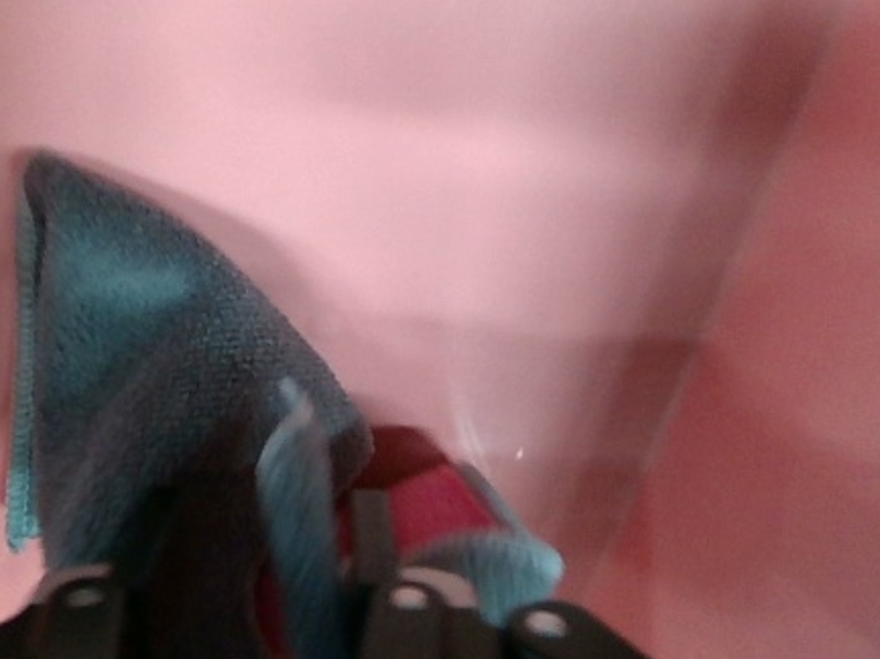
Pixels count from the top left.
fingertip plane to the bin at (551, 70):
32 millimeters.
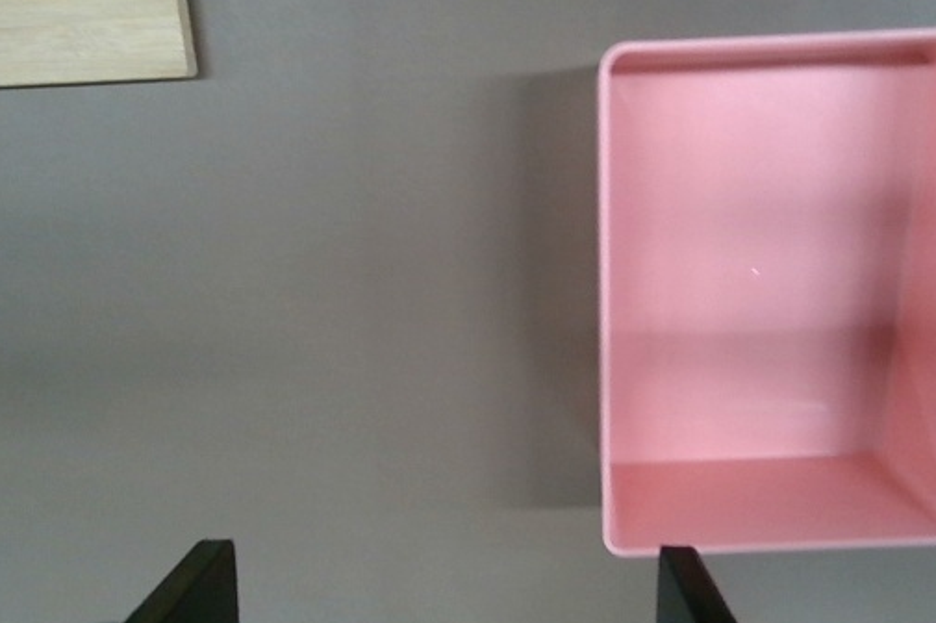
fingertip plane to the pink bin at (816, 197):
344 millimeters.
